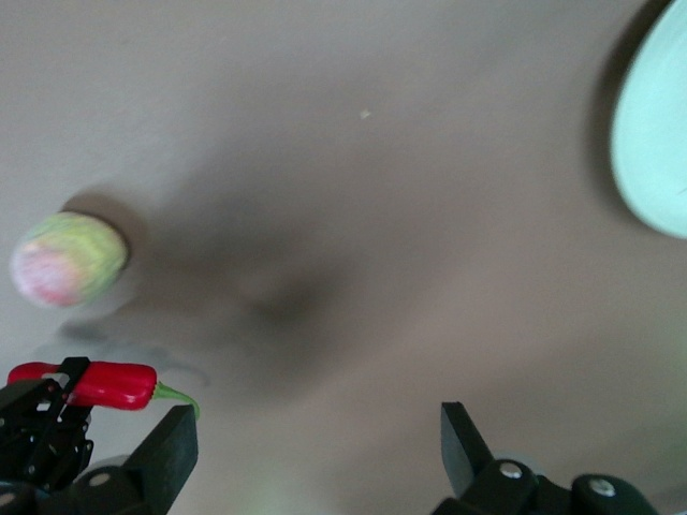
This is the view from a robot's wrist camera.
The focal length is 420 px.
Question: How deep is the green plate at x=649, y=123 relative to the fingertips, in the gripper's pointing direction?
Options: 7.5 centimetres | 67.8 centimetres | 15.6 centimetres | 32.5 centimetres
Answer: 15.6 centimetres

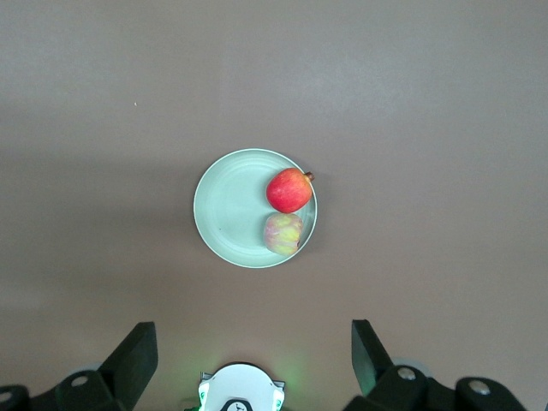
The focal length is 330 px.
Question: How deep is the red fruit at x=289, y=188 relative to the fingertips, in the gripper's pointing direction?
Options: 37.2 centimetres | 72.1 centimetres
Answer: 37.2 centimetres

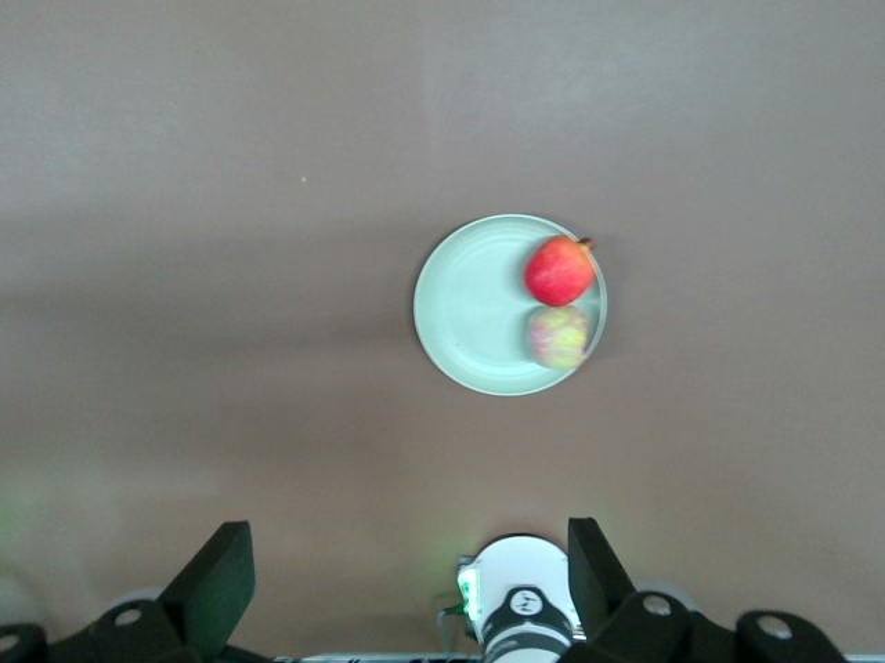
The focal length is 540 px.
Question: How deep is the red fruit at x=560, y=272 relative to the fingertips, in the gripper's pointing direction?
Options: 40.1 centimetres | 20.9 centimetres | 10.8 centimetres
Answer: 40.1 centimetres

